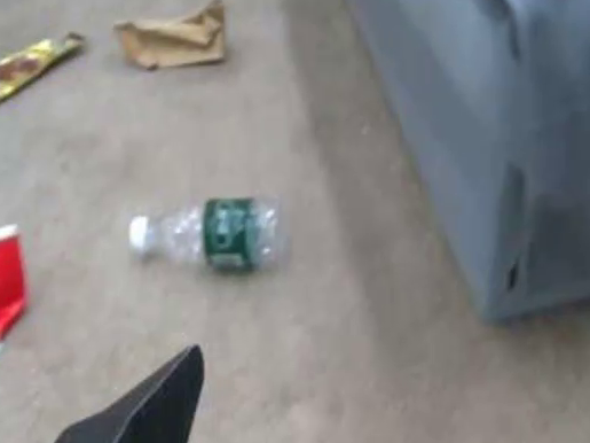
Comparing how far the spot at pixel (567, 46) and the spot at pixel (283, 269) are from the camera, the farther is the spot at pixel (283, 269).
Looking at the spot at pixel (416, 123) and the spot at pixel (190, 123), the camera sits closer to the spot at pixel (416, 123).
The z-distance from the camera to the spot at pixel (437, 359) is 58cm.
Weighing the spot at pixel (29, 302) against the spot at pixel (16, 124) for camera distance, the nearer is the spot at pixel (29, 302).
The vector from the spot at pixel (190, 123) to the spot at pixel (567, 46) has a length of 61cm.
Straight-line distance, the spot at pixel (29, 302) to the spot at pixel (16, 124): 31cm.
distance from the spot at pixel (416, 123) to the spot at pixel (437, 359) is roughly 24cm
